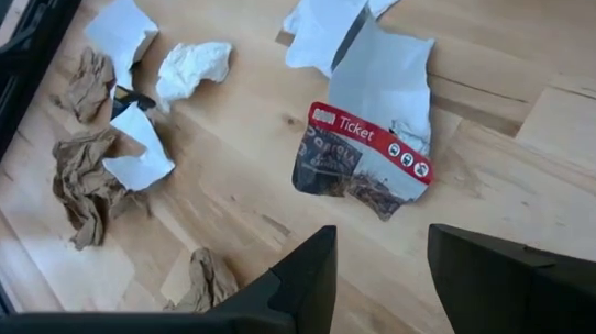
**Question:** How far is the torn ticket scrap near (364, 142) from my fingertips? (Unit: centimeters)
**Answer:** 11.1

